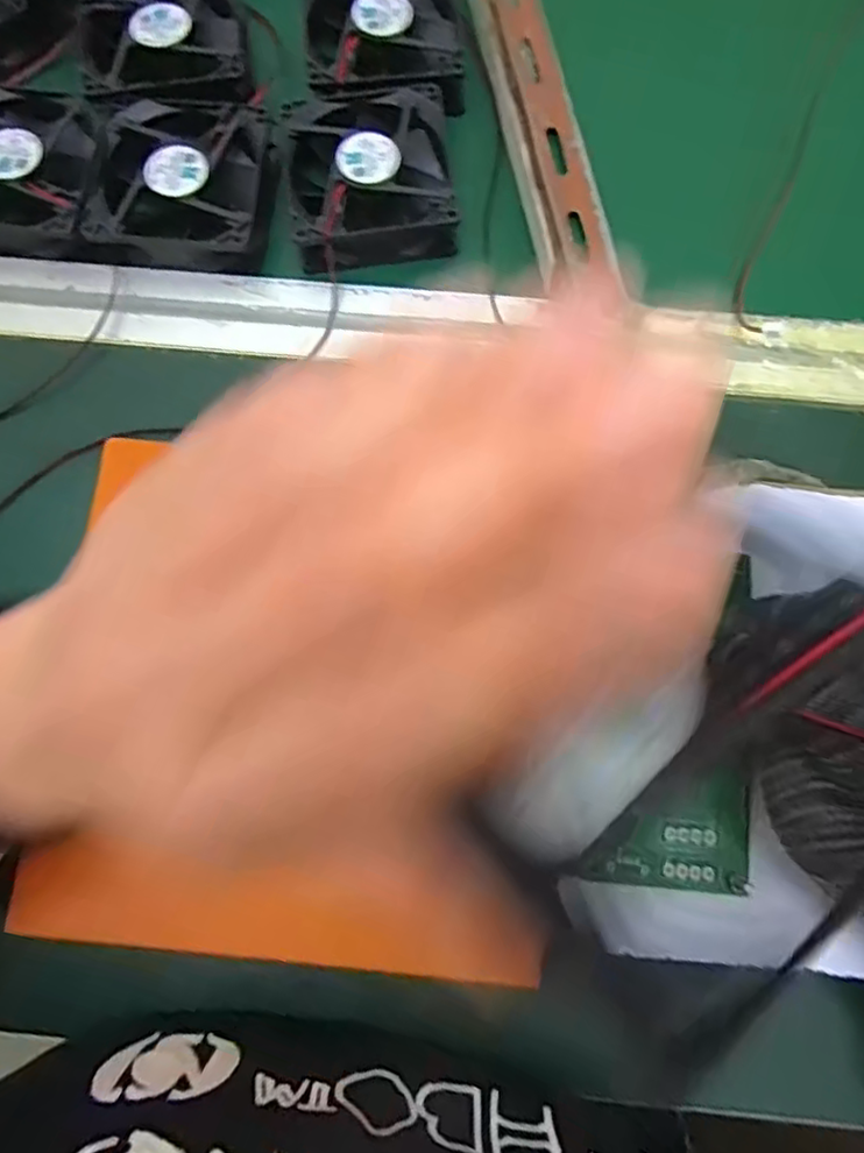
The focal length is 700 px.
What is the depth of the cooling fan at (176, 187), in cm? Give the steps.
Endpoints: (88, 195), (274, 193)
Actual size: about 9.2 cm
Size in the image = sqrt((274 - 88)^2 + (195 - 193)^2) = 186 px
Distance from the camera = focal length * actual size / size in the image = 700 * 9.2 / 186 = 34.6 cm
